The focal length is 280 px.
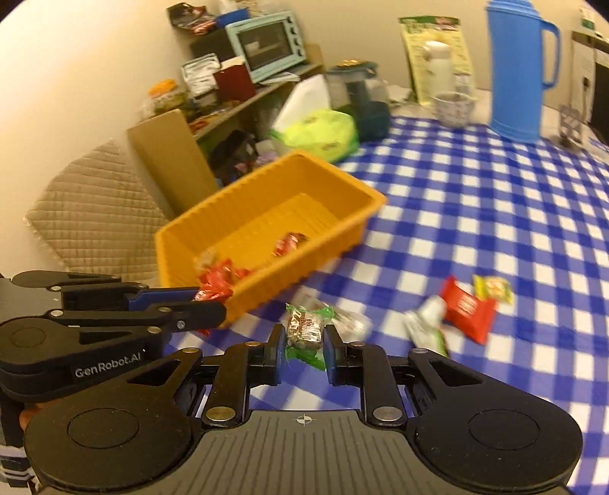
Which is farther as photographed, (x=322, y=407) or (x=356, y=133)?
(x=356, y=133)

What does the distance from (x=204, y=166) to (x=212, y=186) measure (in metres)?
0.083

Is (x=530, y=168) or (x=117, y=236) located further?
(x=117, y=236)

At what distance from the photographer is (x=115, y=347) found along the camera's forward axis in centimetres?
9.5

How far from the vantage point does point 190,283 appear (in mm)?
367

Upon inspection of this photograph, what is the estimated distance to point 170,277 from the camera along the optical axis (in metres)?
0.324

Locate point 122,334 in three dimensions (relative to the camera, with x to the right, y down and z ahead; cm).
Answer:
(-8.0, 3.2, 10.6)

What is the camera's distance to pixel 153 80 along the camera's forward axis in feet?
2.902

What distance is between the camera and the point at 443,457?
4.0cm

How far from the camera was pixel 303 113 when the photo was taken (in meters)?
0.471

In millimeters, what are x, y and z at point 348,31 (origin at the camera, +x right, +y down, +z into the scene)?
(213, -1083, 990)

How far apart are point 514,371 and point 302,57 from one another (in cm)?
147.9

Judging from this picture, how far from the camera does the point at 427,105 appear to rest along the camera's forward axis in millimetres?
613

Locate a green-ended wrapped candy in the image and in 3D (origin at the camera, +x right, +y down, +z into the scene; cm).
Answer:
(307, 328), at (0.2, 3.2, 13.7)

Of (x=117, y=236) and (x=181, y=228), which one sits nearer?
(x=181, y=228)

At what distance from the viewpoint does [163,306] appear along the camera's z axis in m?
0.150

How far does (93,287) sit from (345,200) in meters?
0.304

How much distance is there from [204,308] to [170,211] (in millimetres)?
1167
